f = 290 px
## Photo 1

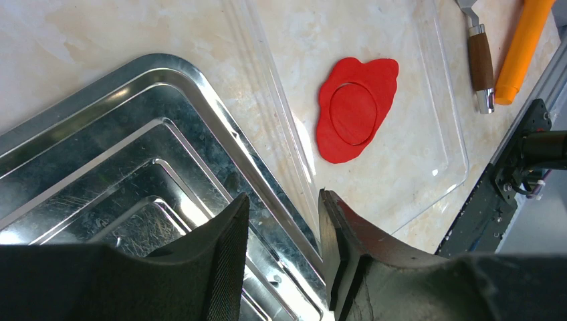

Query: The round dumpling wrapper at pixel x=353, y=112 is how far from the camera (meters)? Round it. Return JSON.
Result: {"result_m": 0.31}
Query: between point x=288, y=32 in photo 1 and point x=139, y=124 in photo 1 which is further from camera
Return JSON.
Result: {"result": "point x=288, y=32 in photo 1"}
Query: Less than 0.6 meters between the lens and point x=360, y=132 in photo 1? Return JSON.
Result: {"result": true}
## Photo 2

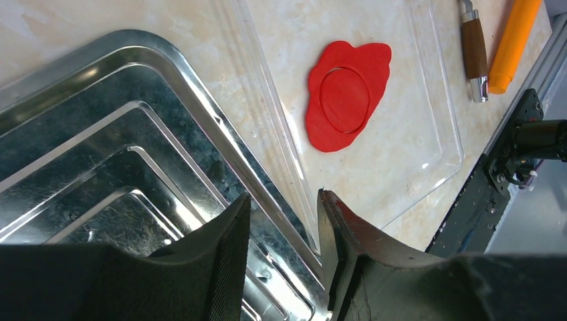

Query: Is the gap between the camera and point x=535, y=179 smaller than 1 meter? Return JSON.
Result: {"result": true}
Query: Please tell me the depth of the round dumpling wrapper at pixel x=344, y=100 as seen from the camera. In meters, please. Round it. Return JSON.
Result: {"result_m": 0.30}
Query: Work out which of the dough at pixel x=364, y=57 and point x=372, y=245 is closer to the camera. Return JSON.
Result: {"result": "point x=372, y=245"}
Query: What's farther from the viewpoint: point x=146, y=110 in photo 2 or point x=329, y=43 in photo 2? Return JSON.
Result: {"result": "point x=329, y=43 in photo 2"}
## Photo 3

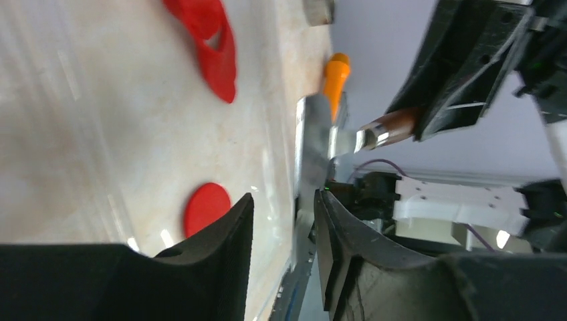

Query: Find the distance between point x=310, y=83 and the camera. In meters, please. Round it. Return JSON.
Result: {"result_m": 0.51}
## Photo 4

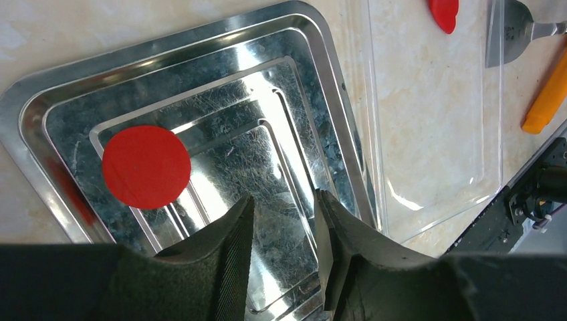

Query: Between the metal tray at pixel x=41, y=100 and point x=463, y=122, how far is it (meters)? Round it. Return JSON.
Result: {"result_m": 0.46}
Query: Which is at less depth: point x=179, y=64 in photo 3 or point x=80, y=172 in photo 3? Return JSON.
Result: {"result": "point x=80, y=172 in photo 3"}
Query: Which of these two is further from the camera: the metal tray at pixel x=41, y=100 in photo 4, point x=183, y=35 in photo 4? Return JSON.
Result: {"result": "point x=183, y=35 in photo 4"}
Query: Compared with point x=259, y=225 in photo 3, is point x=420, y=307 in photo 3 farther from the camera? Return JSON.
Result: {"result": false}
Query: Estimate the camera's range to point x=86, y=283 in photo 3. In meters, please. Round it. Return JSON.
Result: {"result_m": 0.03}
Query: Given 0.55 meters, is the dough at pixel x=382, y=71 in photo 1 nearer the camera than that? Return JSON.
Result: {"result": true}
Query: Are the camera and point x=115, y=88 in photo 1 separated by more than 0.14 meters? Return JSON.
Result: {"result": true}
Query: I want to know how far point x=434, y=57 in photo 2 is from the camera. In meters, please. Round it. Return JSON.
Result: {"result_m": 0.38}
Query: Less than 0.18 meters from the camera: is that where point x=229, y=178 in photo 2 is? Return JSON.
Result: {"result": false}
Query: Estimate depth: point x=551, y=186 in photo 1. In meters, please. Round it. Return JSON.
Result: {"result_m": 0.56}
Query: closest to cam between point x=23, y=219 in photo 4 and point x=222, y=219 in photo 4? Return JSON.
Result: {"result": "point x=222, y=219 in photo 4"}
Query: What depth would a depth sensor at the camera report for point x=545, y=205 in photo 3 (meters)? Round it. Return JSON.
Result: {"result_m": 0.45}
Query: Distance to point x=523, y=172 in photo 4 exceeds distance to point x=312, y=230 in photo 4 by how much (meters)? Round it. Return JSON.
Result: {"result_m": 0.19}
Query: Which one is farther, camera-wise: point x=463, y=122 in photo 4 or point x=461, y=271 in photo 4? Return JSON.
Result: {"result": "point x=463, y=122 in photo 4"}
